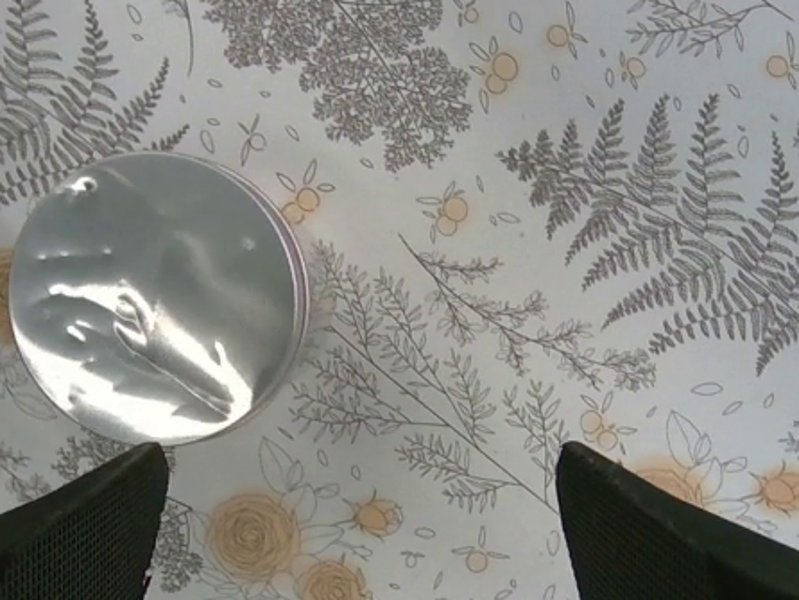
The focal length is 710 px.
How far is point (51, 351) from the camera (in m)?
0.199
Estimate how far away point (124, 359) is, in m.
0.198
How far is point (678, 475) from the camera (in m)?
0.295
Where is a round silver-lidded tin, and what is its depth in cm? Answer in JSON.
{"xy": [160, 291], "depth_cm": 19.6}
